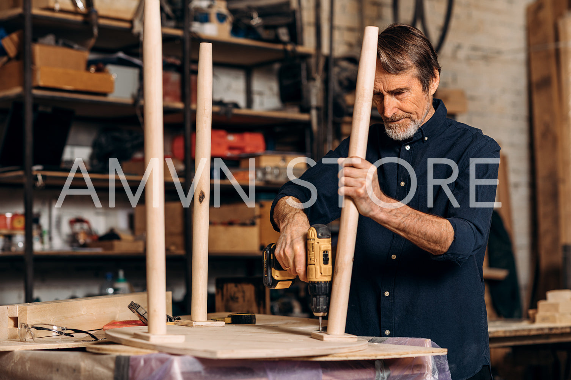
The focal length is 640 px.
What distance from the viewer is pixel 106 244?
346cm

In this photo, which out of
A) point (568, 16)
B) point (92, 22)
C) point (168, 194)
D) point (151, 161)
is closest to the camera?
point (151, 161)

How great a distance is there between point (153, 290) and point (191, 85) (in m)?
2.63

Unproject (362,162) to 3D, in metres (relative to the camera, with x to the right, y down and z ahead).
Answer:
(0.16, -0.06, 1.36)

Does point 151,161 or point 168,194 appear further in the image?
point 168,194

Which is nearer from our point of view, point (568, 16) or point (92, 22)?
point (92, 22)

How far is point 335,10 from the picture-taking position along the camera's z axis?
4.68m

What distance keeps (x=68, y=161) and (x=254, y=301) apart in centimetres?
167

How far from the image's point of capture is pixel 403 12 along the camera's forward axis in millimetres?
5070

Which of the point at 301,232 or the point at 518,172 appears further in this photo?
the point at 518,172

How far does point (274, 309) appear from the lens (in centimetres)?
387

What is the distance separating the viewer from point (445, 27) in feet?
14.2

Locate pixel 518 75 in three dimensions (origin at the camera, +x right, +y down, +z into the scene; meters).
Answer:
(2.01, -0.99, 5.53)

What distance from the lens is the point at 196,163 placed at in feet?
5.28

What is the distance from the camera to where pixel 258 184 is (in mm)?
3842

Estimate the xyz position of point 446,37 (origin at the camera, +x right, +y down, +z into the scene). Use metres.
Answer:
(1.31, -1.24, 5.20)

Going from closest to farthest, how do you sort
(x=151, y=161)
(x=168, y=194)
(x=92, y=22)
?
(x=151, y=161) < (x=92, y=22) < (x=168, y=194)

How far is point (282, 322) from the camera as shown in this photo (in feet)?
6.04

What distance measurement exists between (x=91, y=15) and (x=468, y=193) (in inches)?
95.2

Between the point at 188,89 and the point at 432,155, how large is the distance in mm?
2089

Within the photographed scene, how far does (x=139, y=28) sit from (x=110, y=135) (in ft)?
2.18

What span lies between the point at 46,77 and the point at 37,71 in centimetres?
5

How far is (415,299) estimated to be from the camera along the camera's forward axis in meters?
1.73
